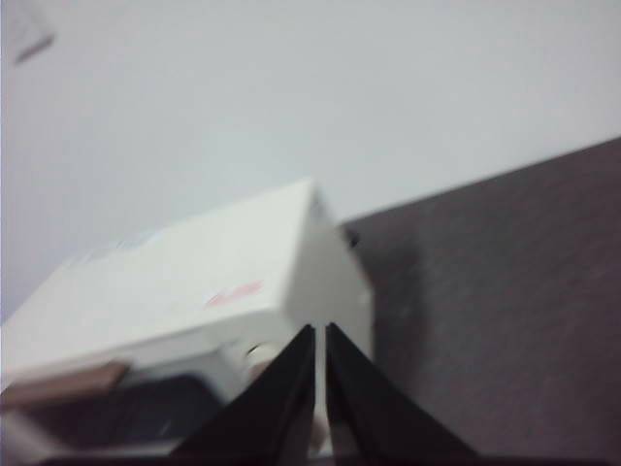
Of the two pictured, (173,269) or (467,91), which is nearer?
(173,269)

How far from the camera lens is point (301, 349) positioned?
10.2 cm

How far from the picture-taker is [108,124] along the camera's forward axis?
0.75 meters

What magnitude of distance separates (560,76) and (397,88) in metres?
0.23

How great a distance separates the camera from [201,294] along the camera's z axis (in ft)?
1.15

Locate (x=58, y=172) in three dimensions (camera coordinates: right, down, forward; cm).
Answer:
(-48.3, -11.1, 81.9)

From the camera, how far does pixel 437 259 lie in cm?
59.8

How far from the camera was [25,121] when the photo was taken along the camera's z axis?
76.9 cm

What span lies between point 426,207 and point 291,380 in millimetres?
667

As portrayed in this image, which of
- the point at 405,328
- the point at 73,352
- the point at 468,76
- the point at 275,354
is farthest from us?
the point at 468,76

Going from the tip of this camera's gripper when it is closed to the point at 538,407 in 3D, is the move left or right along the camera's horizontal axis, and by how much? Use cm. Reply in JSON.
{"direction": "right", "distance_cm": 18.7}

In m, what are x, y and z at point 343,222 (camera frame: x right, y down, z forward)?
(0.047, -0.016, 0.797)

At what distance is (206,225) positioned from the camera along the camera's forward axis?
0.47 m

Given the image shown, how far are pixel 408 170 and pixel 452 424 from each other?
0.44 meters

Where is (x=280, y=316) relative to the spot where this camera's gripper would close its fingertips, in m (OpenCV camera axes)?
(-0.027, 0.030, 0.183)

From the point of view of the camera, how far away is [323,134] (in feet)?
2.35

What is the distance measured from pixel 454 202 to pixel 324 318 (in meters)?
0.41

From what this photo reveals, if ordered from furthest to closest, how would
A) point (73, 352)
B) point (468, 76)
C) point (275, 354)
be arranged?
point (468, 76) > point (73, 352) > point (275, 354)

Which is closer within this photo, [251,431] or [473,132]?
[251,431]

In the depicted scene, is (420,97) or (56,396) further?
(420,97)

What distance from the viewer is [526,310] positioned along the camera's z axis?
0.47 m

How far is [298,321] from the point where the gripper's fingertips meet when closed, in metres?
0.20

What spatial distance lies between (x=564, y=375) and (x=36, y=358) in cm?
46.0

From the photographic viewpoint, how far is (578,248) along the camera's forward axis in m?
0.51

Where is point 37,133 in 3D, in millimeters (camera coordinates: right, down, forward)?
(-498, -174, 779)

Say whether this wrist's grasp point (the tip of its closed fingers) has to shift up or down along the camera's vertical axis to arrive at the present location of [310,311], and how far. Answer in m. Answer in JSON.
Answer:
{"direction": "down", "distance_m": 0.033}

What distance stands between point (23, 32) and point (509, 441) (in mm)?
850
